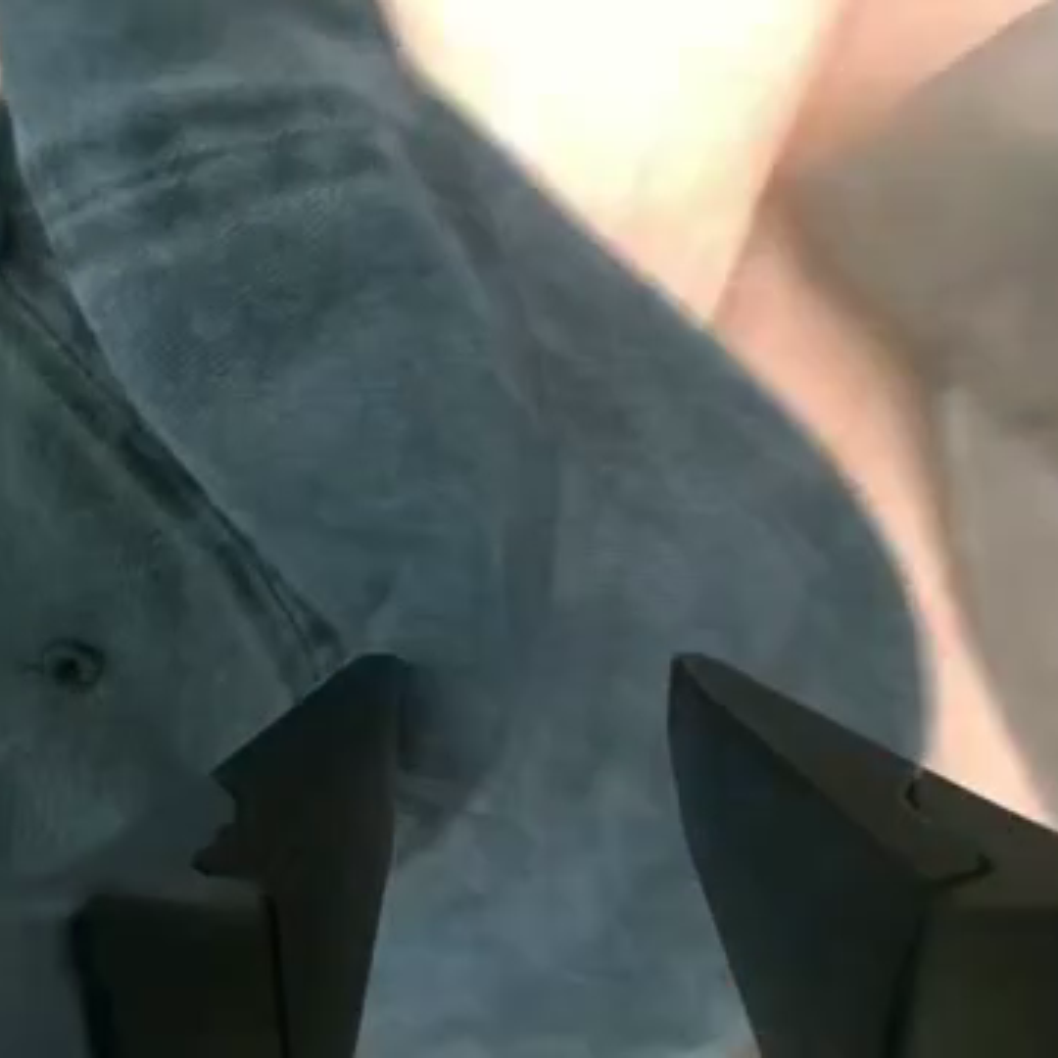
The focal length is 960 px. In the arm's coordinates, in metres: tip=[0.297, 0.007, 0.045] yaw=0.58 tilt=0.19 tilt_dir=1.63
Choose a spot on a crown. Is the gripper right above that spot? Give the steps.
Crown: at (533, 706)
Spot straight below the gripper: (509, 647)
Gap right in the picture ≈ 0.005 m
Gap up in the picture ≈ -0.011 m
Picture right, in the arm's axes = (cos(yaw), sin(yaw)) = (cos(0.58), sin(0.58)) = (0.836, 0.548)
Picture up, in the arm's axes = (-sin(yaw), cos(yaw)) = (-0.548, 0.836)
Move = gap right × picture right + gap up × picture up = 0.005 × (0.836, 0.548) + (-0.011) × (-0.548, 0.836) = (0.010, -0.006) m
Goal = tip + move = (0.297, 0.007) + (0.010, -0.006) = (0.307, 0.001) m
Distance to move = √(0.010² + (-0.006)²) = 0.012 m
Lined up (within 0.02 m)? 0.012 < 0.02, so yes
